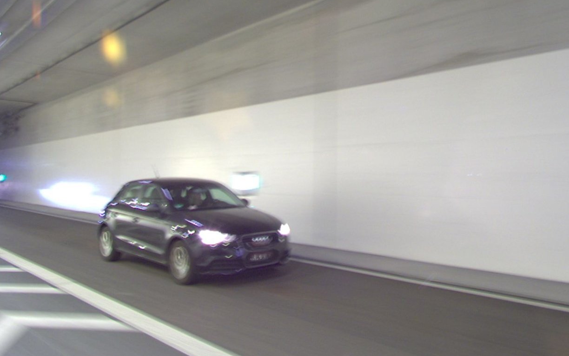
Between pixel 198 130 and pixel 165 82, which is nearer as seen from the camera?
pixel 198 130

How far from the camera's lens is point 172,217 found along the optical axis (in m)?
7.32

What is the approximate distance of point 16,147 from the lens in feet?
86.5

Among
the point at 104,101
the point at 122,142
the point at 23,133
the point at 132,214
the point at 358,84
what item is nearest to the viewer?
the point at 132,214

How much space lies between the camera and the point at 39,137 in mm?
23218

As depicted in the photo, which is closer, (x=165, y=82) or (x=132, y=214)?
(x=132, y=214)

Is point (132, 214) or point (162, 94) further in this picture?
point (162, 94)

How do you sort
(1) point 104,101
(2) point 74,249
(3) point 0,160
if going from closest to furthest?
(2) point 74,249
(1) point 104,101
(3) point 0,160

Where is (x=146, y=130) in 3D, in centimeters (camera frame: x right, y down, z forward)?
(-438, -148, 1473)

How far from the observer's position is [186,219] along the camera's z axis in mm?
7409

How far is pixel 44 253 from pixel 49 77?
7529mm

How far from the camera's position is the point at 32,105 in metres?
21.2

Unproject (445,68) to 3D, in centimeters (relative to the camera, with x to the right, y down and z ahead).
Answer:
(254, -167, 724)

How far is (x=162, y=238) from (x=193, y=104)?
658cm

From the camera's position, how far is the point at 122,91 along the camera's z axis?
16069mm

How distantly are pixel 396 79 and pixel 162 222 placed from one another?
4.48m

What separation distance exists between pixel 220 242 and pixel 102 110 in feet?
41.0

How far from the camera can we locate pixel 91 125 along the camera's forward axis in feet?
59.7

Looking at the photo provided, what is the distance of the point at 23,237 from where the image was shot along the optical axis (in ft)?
43.6

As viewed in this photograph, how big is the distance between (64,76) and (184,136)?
5.51m

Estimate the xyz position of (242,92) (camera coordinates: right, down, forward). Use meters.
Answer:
(-1.00, -1.98, 11.05)

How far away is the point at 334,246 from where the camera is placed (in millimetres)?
8881

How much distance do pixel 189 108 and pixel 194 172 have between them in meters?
1.76
